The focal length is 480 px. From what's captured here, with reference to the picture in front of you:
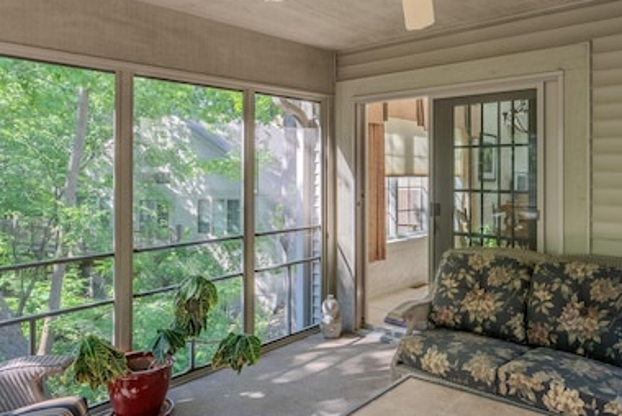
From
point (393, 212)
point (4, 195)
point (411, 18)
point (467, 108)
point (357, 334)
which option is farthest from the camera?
point (393, 212)

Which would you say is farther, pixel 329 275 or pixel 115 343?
pixel 329 275

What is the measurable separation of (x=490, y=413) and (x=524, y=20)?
8.81 feet

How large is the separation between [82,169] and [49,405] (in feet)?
4.85

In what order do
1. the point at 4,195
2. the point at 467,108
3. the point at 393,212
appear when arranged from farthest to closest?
1. the point at 393,212
2. the point at 467,108
3. the point at 4,195

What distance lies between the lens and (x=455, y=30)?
363 centimetres

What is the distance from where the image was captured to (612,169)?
2.88 metres

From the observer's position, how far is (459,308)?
3127 millimetres

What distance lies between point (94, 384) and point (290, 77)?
271 cm

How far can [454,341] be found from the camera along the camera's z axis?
9.45 ft

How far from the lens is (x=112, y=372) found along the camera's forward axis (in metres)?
2.83

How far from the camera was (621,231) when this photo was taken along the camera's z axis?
113 inches

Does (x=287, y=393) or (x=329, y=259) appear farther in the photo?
(x=329, y=259)

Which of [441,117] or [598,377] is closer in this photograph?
[598,377]

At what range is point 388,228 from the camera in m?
6.13

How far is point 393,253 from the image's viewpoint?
5915 millimetres

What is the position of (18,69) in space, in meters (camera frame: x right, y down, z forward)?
(-1.68, -0.83, 3.08)

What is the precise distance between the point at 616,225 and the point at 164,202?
10.3 feet

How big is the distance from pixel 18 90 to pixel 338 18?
6.81ft

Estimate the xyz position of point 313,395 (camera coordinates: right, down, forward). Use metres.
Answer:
(0.05, 1.26, 3.39)

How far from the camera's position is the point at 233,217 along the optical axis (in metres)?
4.09

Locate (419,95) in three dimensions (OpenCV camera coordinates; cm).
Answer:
(95, -97, 396)

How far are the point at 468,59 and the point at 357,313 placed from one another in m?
2.55
